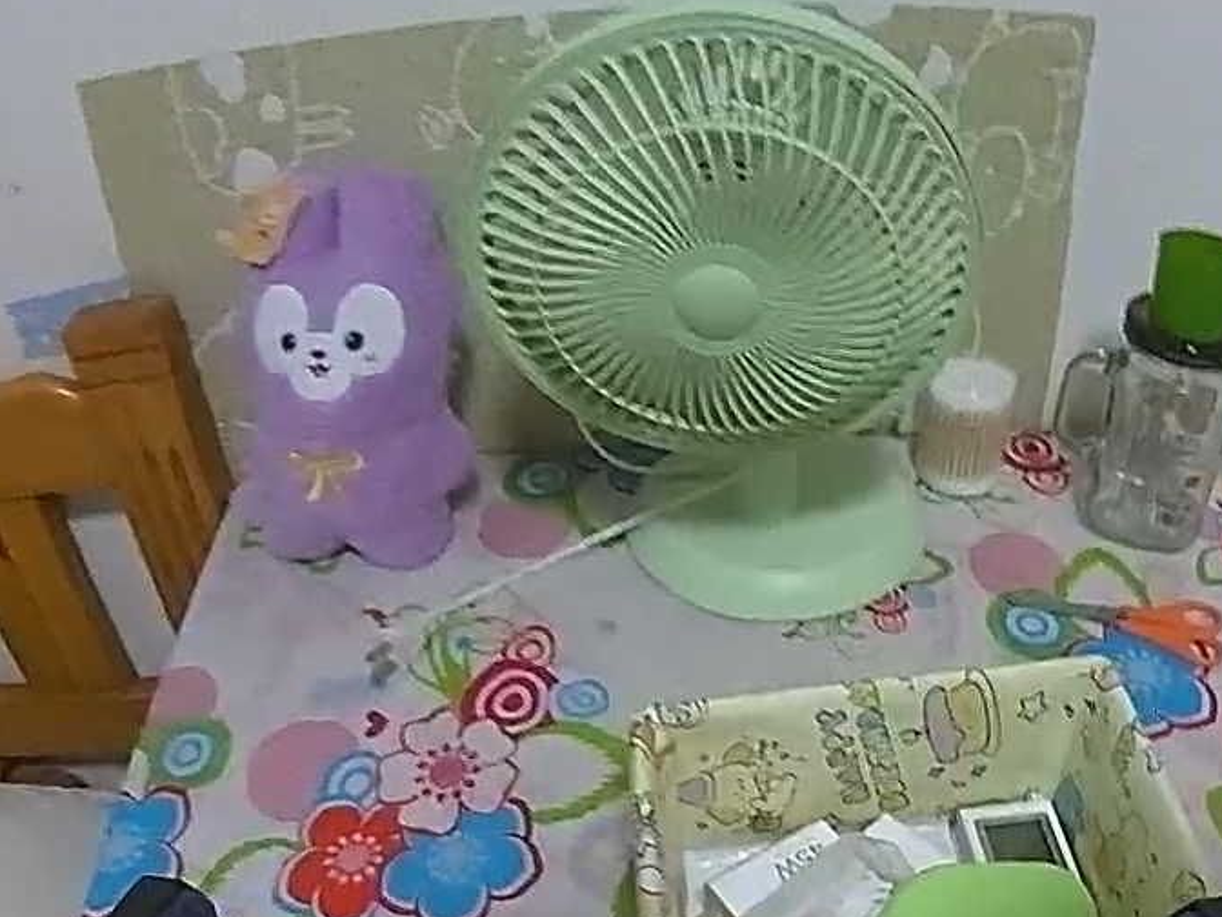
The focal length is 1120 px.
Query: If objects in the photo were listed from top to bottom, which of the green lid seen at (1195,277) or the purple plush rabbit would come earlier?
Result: the green lid
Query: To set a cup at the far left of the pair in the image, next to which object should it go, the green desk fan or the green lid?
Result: the green desk fan
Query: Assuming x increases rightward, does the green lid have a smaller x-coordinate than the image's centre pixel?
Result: no
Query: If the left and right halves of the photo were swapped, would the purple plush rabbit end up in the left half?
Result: no
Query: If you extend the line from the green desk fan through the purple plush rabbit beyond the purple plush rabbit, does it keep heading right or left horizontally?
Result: left
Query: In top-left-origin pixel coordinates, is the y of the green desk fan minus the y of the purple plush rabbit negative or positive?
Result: negative
